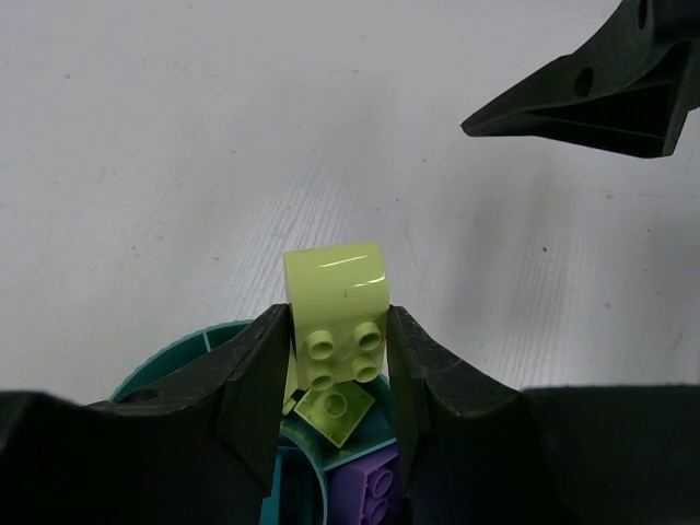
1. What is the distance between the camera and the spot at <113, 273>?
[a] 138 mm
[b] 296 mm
[b] 296 mm
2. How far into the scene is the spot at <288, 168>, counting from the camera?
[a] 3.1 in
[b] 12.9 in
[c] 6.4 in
[b] 12.9 in
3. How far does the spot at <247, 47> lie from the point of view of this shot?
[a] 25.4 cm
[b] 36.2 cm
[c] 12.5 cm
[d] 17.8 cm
[b] 36.2 cm
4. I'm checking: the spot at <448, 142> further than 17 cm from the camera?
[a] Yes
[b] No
[a] Yes
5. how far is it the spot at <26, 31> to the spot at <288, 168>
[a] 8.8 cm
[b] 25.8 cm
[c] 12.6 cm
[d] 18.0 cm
[b] 25.8 cm
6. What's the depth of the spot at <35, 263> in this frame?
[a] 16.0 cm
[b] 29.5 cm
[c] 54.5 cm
[b] 29.5 cm
